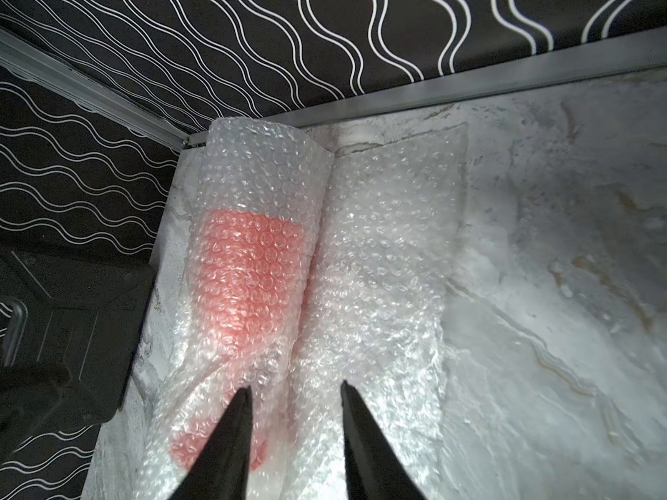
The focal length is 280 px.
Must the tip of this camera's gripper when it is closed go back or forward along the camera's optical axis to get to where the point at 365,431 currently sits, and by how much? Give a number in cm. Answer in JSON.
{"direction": "back", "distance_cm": 2.2}

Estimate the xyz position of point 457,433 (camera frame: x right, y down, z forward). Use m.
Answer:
(0.065, 0.092, 0.161)

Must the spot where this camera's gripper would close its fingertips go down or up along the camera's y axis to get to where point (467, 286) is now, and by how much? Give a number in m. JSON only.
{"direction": "up", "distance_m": 0.030}

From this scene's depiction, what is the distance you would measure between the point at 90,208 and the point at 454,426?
0.570 metres

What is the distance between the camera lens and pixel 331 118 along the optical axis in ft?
0.878

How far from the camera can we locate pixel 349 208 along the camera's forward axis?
9.08 inches

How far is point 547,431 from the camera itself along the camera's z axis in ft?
0.469

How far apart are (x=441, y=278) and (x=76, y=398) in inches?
19.65

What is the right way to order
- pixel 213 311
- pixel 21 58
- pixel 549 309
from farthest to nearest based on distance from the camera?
pixel 21 58 → pixel 213 311 → pixel 549 309

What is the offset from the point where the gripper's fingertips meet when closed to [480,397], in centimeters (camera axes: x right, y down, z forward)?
(8.7, 2.3, 6.4)

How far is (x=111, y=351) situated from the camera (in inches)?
14.85

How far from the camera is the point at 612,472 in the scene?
13.0 cm

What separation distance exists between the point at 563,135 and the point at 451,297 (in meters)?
0.099

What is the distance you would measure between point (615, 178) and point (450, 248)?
0.076 meters

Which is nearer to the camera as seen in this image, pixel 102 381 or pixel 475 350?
pixel 475 350

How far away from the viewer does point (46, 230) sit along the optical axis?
389 millimetres

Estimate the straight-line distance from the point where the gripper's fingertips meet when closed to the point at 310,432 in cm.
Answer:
13.7

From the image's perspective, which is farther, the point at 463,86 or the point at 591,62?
the point at 463,86

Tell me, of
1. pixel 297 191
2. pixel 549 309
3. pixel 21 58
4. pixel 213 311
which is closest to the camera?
pixel 549 309

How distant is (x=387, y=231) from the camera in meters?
0.208

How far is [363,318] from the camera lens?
0.204 m

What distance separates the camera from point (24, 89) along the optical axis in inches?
13.72

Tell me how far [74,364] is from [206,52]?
16.23 inches

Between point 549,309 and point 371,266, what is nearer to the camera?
point 549,309

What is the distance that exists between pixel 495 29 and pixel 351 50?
101 mm

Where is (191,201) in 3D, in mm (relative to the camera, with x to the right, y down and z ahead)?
(-212, -68, 392)

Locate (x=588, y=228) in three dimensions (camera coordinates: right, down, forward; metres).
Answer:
(0.121, -0.010, 0.150)
